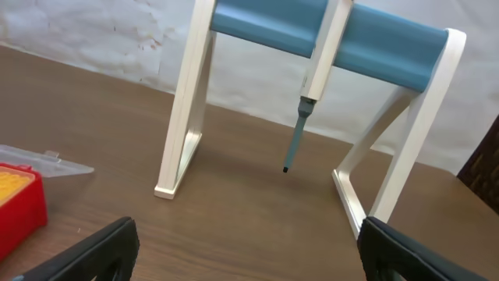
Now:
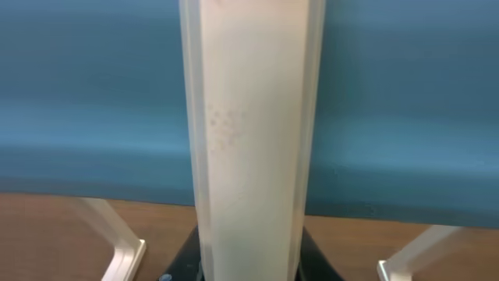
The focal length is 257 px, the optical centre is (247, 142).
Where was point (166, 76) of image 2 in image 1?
[310, 13]
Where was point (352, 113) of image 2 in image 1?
[354, 35]
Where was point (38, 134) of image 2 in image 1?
[265, 20]
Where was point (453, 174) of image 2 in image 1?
[376, 59]
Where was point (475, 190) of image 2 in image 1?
[380, 65]
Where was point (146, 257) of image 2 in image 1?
[203, 142]
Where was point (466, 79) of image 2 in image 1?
[381, 33]
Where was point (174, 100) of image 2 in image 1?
[309, 20]
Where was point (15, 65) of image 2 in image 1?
out of view
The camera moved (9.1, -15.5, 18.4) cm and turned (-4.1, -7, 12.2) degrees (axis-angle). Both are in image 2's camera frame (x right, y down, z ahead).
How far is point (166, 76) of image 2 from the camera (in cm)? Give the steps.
Match in image 1: (310, 13)
Lens distortion: small
With the camera's turn undone = (310, 13) rotated by (4.1, 7, -12.2) degrees = (314, -30)
Shift in x = 314 − 166 = 148 px
Pixels from centre = 314 − 247 = 67 px
Depth = (focal length × move right − pixels from centre × move ahead) / shift = (257 × 9.1 − 67 × 18.4) / 148 = (2338.7 − 1232.8) / 148 = 1105.9 / 148 = 7.5 cm
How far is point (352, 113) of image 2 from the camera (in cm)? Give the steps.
Match in image 1: (354, 35)
Lens distortion: small
With the camera's turn undone = (354, 35) rotated by (4.1, 7, -12.2) degrees = (367, -20)
Shift in y = -20 − 113 = -133 px
Pixels from centre = -20 − 142 = -162 px
Depth = (focal length × move down − pixels from centre × move ahead) / shift = (257 × (-15.5) − (-162) × 18.4) / (-133) = (-3983.5 − (-2980.8)) / (-133) = -1002.7 / (-133) = 7.5 cm
